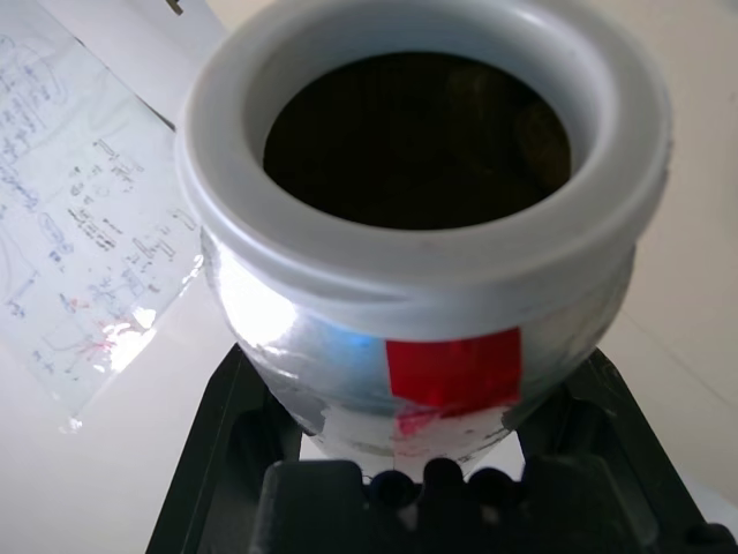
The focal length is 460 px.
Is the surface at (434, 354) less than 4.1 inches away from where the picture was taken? yes
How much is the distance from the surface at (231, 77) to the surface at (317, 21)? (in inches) 0.6 inches
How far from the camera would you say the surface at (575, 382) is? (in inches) 3.2 inches
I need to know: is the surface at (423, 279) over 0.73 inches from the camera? yes
